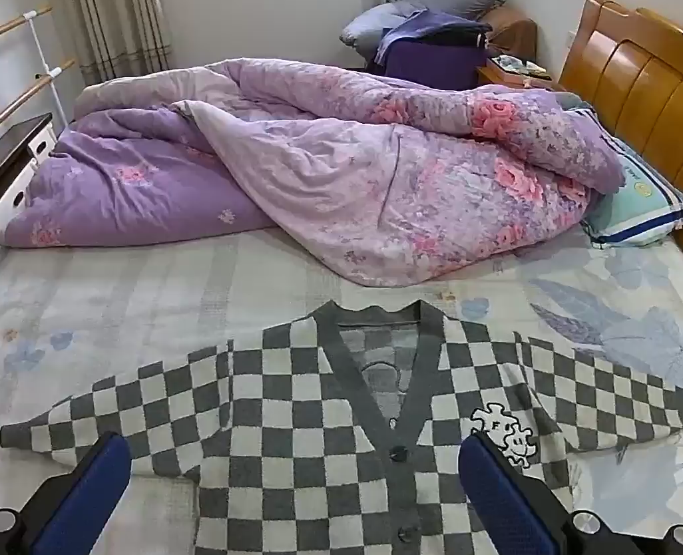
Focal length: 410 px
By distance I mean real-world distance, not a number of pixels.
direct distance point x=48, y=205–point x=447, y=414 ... 107 centimeters
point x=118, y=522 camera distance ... 46 centimeters
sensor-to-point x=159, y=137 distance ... 106 centimeters
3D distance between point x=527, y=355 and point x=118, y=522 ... 75 centimeters
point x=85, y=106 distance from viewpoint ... 120 centimeters
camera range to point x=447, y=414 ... 61 centimeters
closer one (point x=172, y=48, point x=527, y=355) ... point x=527, y=355
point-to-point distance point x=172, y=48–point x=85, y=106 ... 184 centimeters
